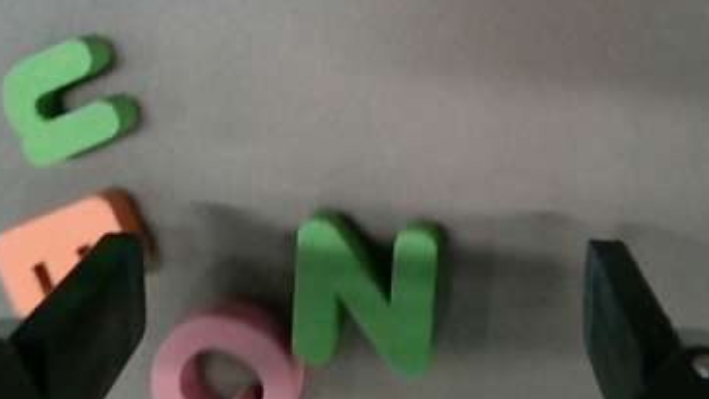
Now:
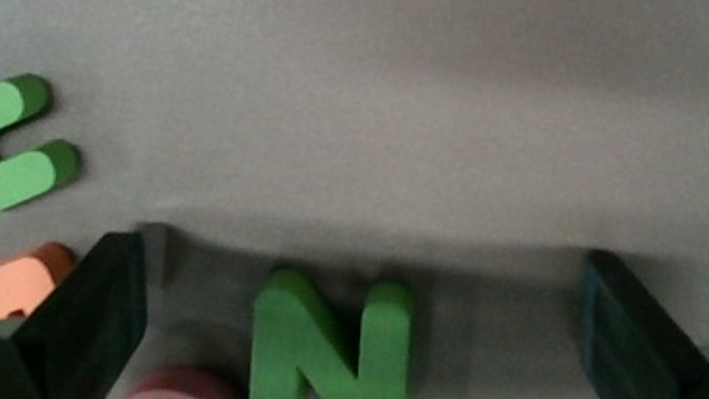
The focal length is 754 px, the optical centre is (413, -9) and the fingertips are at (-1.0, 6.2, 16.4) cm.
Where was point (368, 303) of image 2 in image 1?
[400, 238]
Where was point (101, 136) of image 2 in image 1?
[159, 91]
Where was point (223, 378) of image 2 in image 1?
[268, 307]
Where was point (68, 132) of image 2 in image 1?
[130, 87]
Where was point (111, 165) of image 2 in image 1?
[167, 118]
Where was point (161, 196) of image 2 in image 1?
[211, 149]
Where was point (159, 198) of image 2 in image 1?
[209, 151]
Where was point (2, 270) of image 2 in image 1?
[70, 210]
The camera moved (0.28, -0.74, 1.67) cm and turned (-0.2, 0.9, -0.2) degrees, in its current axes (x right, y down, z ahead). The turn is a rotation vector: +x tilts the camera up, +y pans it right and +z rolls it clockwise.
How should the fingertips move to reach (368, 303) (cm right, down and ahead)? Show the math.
Same point in image 1: (400, 238)
Lens distortion: small
With the camera's turn undone = (400, 238) rotated by (0.2, -0.9, 0.2) degrees = (387, 235)
Shift in y = 235 - 303 = -68 px
Pixels from centre = 235 - (-9) = 244 px
Depth = (focal length × move down - pixels from centre × move ahead) / shift = (754 × (-0.74) - 244 × 1.67) / (-68) = (-557.96 - 407.48) / (-68) = -965.44 / (-68) = 14.2 cm
Right of the camera = (x - centre x) × depth / focal length = (368 - 413) × 14.2 / 754 = -0.8 cm
Down from the camera = (y - centre y) × depth / focal length = (303 - (-9)) × 14.2 / 754 = 5.9 cm
Offset = (right, down, depth) - fingertips = (-0.8, 5.9, 14.2) - (-1.0, 6.2, 16.4) = (0.2, -0.3, -2.2) cm
Would the fingertips close on that exact spot? yes
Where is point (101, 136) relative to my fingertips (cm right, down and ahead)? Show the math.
Same point in image 1: (159, 91)
Lens distortion: small
With the camera's turn undone = (159, 91) rotated by (0.2, -0.9, 0.2) degrees = (146, 88)
Shift in y = 88 - 136 = -48 px
Pixels from centre = 88 - (-9) = 97 px
Depth = (focal length × move down - pixels from centre × move ahead) / shift = (754 × (-0.74) - 97 × 1.67) / (-48) = (-557.96 - 161.99) / (-48) = -719.95 / (-48) = 15.0 cm
Right of the camera = (x - centre x) × depth / focal length = (101 - 413) × 15.0 / 754 = -6.2 cm
Down from the camera = (y - centre y) × depth / focal length = (136 - (-9)) × 15.0 / 754 = 2.9 cm
Offset = (right, down, depth) - fingertips = (-6.2, 2.9, 15.0) - (-1.0, 6.2, 16.4) = (-5.2, -3.3, -1.4) cm
Would the fingertips close on that exact spot? no
